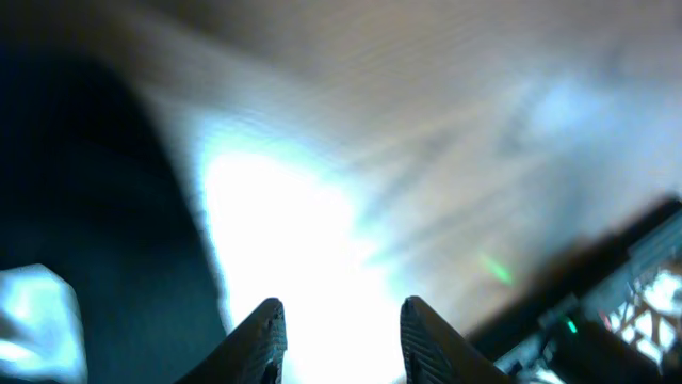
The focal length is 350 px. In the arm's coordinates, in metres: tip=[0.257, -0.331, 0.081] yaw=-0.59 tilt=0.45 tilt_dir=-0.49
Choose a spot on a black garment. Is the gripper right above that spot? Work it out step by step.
Black garment: at (96, 220)
Where the gripper would land: (262, 195)
Gap right in the picture: about -0.069 m
Gap up in the picture: about 0.001 m
Picture right, in the arm's axes = (cos(yaw), sin(yaw)) = (cos(-0.59), sin(-0.59)) = (0.831, -0.556)
Picture up, in the arm's axes = (-sin(yaw), cos(yaw)) = (0.556, 0.831)
Move = gap right * picture right + gap up * picture up = -0.069 * (0.831, -0.556) + 0.001 * (0.556, 0.831) = (-0.057, 0.039) m
New position = tip + move = (0.257, -0.331) + (-0.057, 0.039) = (0.200, -0.292) m
Length of the move = sqrt((-0.057)^2 + 0.039^2) = 0.069 m
Lined up (within 0.02 m)? 0.069 >= 0.02, so no
